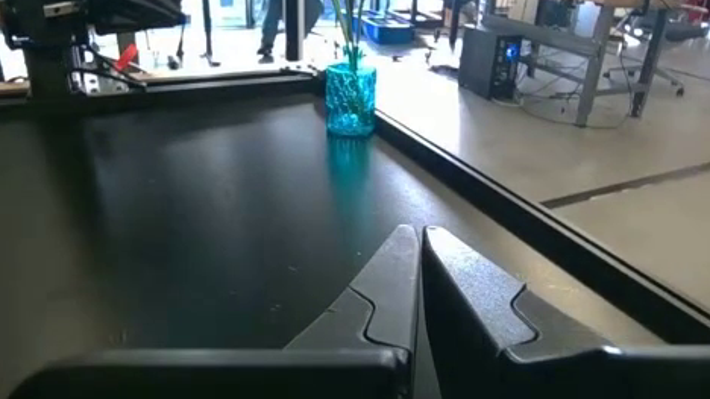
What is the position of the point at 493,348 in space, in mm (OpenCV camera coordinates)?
(18, 19, 63)

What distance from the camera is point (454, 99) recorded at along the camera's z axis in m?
3.53

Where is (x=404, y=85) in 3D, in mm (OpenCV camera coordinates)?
(390, -894, 3803)

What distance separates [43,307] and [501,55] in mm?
3439

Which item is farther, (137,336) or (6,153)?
(6,153)

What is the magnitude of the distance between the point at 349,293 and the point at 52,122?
67.1 cm

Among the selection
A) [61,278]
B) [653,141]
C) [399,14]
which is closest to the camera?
[61,278]

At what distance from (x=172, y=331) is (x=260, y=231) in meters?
0.12

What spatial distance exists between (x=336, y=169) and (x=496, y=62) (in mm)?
3155

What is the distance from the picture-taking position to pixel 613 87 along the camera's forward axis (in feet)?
10.20

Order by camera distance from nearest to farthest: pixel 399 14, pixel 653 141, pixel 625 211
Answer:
pixel 625 211, pixel 653 141, pixel 399 14

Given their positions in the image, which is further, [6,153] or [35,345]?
[6,153]

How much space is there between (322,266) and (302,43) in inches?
154.66

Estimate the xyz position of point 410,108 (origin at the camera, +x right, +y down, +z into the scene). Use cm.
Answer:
(38.1, -62.4, 332.2)

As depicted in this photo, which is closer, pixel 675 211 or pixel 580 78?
pixel 675 211

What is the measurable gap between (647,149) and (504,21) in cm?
133.3

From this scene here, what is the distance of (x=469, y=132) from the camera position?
2.95m

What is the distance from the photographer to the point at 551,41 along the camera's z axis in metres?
3.17

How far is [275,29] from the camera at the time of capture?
4.06m

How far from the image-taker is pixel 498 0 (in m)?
3.79

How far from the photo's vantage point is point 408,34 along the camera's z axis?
480.2cm

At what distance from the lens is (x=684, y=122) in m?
3.22

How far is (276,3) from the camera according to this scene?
400.2cm
